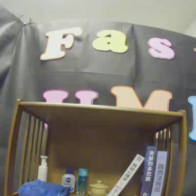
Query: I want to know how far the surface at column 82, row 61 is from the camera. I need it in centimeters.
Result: 111.9
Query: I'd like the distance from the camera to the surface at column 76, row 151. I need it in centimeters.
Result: 79.7
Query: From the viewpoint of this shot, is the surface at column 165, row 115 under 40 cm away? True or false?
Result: false
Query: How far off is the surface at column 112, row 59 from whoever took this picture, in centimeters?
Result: 112.4
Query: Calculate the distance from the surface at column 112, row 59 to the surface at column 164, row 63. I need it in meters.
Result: 0.364
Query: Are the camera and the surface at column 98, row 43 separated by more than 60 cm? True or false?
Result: true
